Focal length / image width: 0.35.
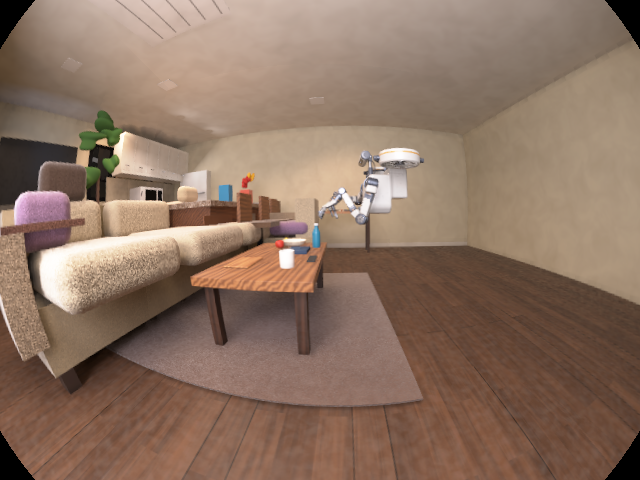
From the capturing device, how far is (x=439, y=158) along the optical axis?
4446 millimetres

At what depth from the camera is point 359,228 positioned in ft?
15.743

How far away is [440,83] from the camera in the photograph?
240.8 centimetres

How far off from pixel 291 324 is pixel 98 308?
123.4cm

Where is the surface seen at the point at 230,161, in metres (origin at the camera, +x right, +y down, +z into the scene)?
(-2.128, -1.867, 4.830)

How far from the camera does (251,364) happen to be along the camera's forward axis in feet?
3.250

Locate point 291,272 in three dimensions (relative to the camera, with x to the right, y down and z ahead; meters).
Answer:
(-0.147, 0.168, 1.145)

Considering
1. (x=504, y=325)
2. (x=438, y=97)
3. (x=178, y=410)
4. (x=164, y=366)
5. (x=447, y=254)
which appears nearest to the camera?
(x=178, y=410)

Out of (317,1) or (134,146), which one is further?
(134,146)

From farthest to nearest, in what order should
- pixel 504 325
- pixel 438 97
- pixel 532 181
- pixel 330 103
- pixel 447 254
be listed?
1. pixel 447 254
2. pixel 330 103
3. pixel 438 97
4. pixel 532 181
5. pixel 504 325

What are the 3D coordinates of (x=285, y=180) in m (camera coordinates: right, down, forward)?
(-0.760, -1.311, 4.792)

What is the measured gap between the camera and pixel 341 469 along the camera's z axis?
0.434m

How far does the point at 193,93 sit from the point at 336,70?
216.3cm

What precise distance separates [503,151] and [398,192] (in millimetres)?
3347

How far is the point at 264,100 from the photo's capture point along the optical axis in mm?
3195

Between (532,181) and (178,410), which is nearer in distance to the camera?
(178,410)

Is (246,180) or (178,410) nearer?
(178,410)

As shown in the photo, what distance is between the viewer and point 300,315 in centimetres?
106.9

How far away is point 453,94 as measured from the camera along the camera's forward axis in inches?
103.53

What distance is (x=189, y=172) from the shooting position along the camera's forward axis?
4.942 metres

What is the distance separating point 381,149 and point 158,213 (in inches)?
172.02

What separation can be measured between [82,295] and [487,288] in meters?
2.953

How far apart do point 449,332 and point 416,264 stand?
1.975m
